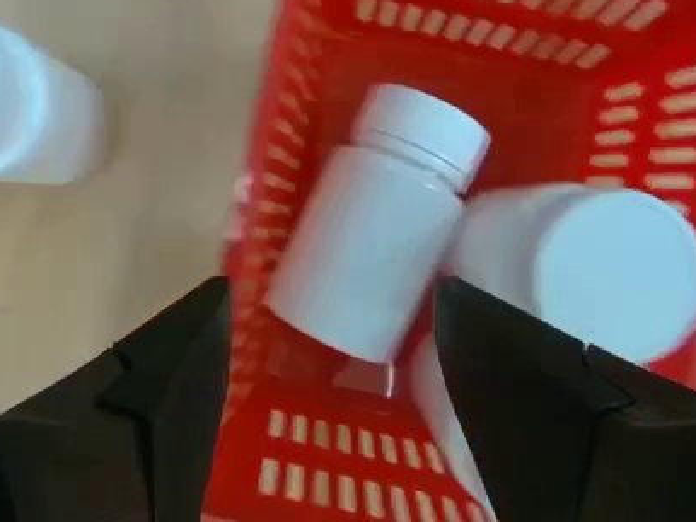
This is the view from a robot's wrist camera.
To get rid of the part of the red basket at [596, 41] with a single half-width crop, which side should I cut away, left or right? Right
If the goal is to get the red basket at [596, 41] farther from the photo's vertical midline, should I tap its left or right side? Left
